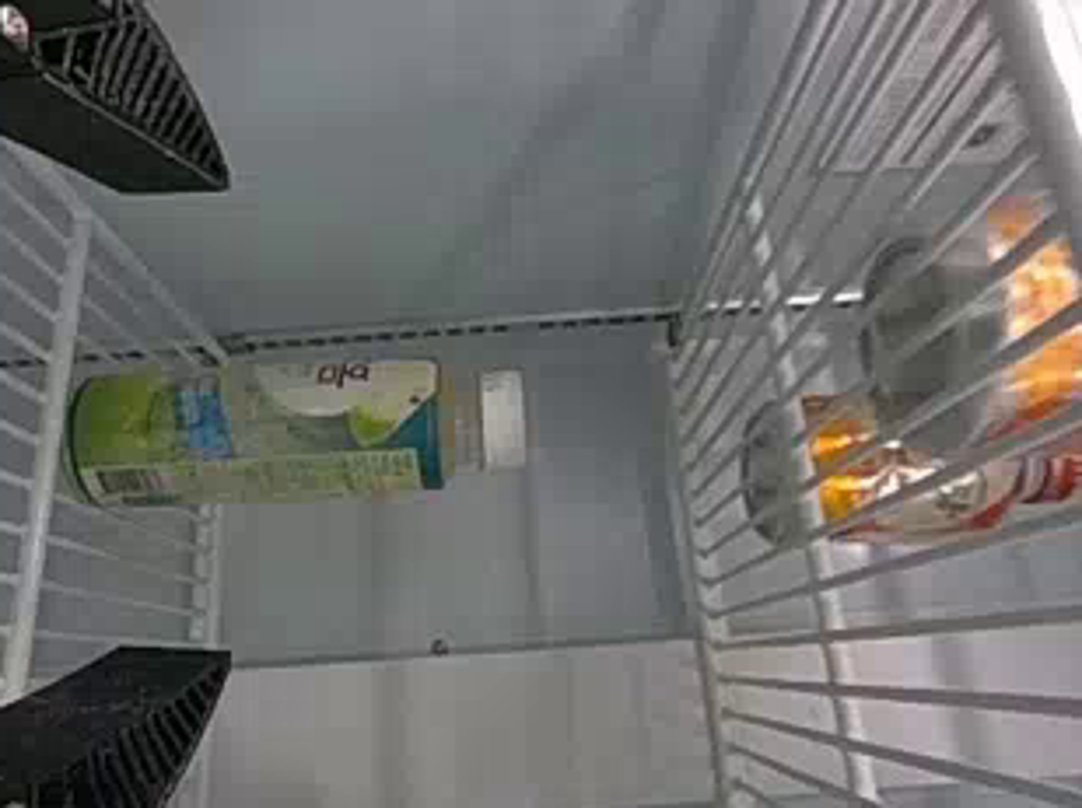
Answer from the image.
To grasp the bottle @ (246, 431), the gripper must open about 2.1 in.
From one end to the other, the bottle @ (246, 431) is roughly 6.8 in.
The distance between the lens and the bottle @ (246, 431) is 11.3 in.
